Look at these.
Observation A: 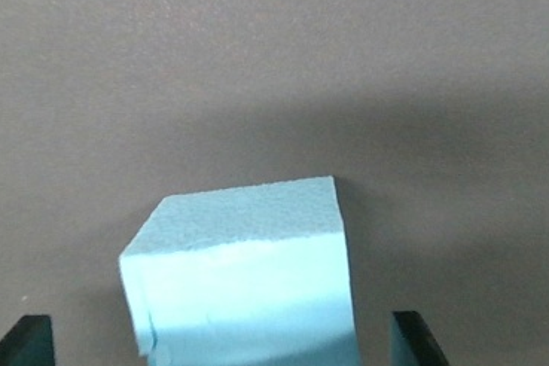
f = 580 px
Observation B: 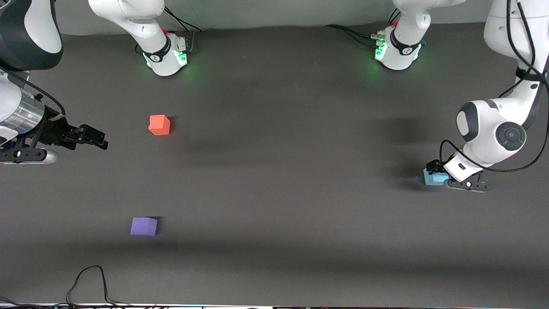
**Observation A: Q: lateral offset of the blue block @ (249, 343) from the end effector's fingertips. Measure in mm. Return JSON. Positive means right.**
{"right_mm": 8}

